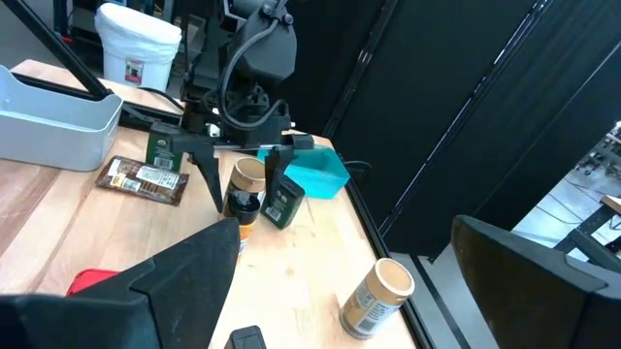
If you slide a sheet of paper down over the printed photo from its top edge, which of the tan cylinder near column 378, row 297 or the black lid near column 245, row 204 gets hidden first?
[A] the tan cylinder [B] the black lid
[B]
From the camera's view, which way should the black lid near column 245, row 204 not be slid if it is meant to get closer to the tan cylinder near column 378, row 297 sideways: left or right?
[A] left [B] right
[A]
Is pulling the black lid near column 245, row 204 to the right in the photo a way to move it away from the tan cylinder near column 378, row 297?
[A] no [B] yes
[A]
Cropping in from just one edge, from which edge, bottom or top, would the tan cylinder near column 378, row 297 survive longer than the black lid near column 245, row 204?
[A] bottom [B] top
[B]
